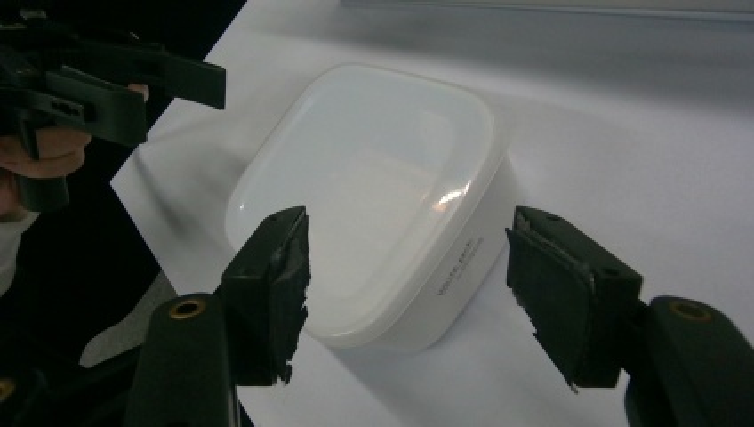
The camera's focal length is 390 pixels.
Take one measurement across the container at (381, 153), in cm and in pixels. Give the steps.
Real size ≈ 13.1 cm
Edge pixels: (273, 132), (482, 277)
Size in the image = sqrt((482 - 273)^2 + (277 - 132)^2) = 254 px
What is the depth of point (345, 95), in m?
0.19
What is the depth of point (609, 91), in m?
0.19
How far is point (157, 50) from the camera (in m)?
0.22
